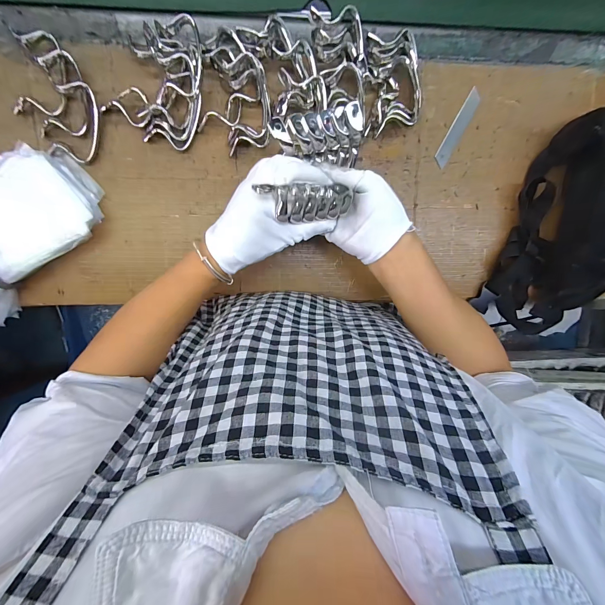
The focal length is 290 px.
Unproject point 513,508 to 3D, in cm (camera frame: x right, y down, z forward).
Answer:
(11.3, 11.0, 15.5)

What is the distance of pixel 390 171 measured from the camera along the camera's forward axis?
39.5 centimetres

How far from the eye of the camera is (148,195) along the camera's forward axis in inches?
14.93

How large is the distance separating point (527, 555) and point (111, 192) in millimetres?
500

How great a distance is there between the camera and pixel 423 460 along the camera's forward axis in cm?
17.4

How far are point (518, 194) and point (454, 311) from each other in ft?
0.72

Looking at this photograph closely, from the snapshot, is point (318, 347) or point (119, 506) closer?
point (119, 506)

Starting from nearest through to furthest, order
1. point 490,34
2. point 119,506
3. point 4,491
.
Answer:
point 119,506
point 4,491
point 490,34

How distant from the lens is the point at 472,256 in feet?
1.38

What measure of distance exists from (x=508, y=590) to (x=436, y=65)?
50.7cm

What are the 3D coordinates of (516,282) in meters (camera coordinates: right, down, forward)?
(0.309, -0.029, 0.418)

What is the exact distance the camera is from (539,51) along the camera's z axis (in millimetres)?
379

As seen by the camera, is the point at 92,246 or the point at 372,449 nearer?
the point at 372,449

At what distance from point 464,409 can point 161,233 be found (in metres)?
0.39

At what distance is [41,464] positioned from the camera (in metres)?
0.20

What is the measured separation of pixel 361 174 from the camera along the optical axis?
29.4cm

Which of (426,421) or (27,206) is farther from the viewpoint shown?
(27,206)

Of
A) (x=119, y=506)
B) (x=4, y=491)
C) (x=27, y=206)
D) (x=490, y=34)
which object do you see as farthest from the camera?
(x=490, y=34)

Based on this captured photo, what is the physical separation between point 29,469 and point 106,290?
0.826 feet

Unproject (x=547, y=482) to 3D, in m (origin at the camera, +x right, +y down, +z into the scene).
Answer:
(0.141, 0.104, 0.168)

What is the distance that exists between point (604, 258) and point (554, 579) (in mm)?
382

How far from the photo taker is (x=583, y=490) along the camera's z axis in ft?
0.53

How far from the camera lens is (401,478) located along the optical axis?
162 millimetres
